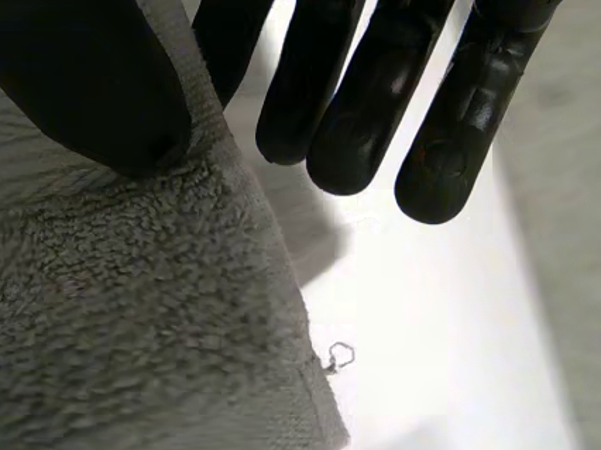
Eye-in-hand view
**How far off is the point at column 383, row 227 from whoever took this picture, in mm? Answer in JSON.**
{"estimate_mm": 377}

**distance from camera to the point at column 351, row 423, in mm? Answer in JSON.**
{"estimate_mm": 302}

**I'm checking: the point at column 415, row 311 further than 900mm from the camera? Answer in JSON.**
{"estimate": false}

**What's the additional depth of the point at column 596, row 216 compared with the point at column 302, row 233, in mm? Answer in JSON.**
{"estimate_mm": 271}

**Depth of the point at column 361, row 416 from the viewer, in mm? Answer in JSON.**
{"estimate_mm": 312}

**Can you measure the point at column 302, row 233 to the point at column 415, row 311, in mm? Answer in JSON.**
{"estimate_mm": 126}

